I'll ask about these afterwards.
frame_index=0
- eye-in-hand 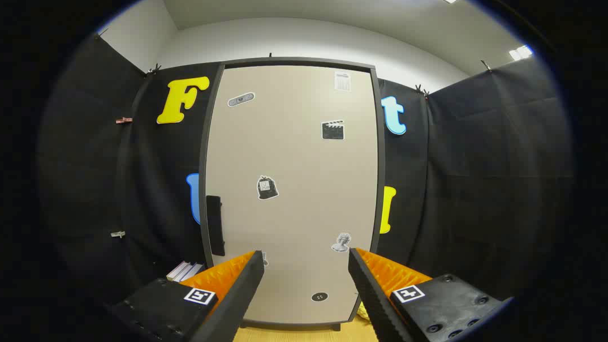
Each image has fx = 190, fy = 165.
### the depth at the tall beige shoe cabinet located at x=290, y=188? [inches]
~14.1 in.

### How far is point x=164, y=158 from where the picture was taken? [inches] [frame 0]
~29.5 in.

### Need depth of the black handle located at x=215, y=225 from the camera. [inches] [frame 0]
~13.6 in.

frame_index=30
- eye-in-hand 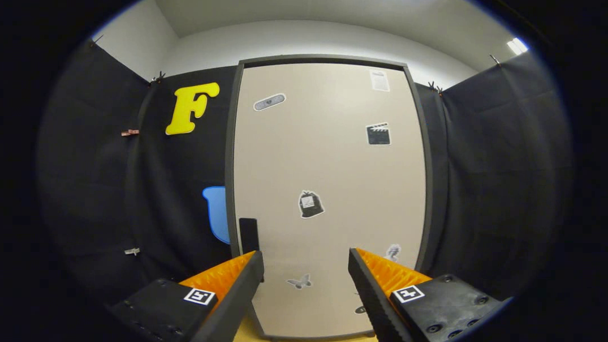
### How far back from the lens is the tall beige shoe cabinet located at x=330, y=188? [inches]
~12.2 in.

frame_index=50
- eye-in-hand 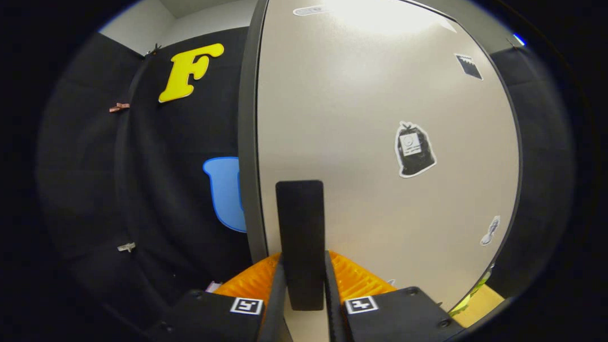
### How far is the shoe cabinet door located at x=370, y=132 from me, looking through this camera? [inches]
~5.8 in.

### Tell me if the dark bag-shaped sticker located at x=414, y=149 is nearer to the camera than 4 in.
No.

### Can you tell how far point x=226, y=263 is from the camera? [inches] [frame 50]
~21.2 in.

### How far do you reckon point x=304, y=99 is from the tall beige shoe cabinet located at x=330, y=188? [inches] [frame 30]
~7.6 in.

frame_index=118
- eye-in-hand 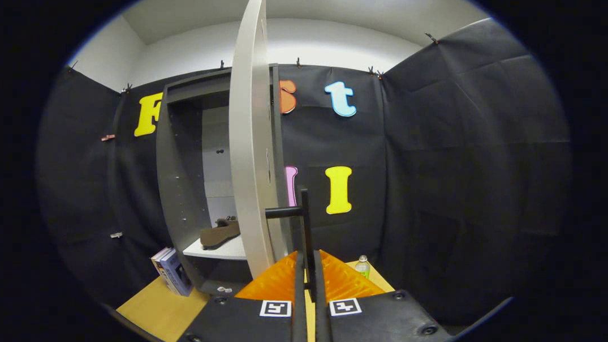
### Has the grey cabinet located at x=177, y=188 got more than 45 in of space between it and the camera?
No.

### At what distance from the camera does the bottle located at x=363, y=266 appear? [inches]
~25.2 in.

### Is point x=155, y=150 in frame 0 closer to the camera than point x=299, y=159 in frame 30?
No.

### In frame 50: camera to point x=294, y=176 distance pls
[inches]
~6.0 in.

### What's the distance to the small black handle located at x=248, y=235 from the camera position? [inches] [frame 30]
~12.0 in.

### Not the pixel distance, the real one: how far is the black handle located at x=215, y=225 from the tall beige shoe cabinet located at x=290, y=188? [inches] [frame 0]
~7.3 in.

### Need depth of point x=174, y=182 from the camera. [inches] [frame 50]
~22.5 in.

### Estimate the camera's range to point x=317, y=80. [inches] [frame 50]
~5.8 in.

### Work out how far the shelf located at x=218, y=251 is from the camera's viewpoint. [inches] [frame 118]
~19.3 in.

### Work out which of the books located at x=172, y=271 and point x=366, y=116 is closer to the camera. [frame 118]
The books located at x=172, y=271.

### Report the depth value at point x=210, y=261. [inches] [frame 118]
~25.4 in.

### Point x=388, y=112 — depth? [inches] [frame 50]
~5.7 in.

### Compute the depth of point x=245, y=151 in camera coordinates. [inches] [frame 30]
~12.6 in.

